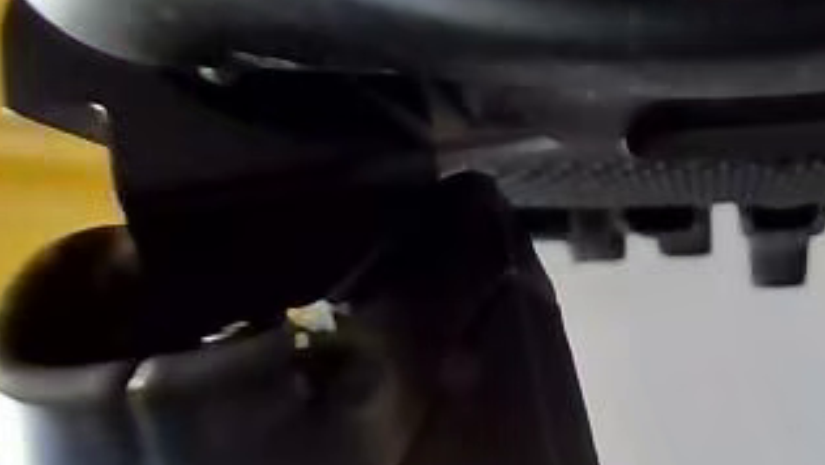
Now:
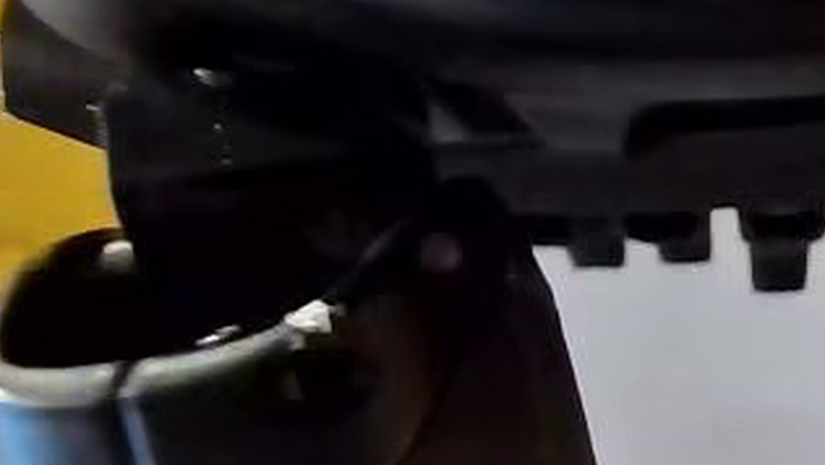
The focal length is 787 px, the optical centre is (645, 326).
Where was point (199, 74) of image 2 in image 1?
on the gripper
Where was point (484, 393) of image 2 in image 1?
on the gripper
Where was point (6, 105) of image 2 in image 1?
on the gripper
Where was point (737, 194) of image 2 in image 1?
on the gripper
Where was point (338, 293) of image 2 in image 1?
on the gripper
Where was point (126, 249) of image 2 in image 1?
on the gripper
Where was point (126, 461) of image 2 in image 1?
on the gripper
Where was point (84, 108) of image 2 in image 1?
on the gripper
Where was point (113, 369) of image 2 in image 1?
on the gripper
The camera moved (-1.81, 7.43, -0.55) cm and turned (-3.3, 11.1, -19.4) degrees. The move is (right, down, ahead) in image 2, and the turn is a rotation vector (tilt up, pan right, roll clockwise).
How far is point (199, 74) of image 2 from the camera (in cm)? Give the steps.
Match in image 1: it moves with the camera, so can't triangulate
Estimated depth ≈ 6.1 cm
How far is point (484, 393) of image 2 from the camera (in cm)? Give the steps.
Match in image 1: it moves with the camera, so can't triangulate
Estimated depth ≈ 6.0 cm
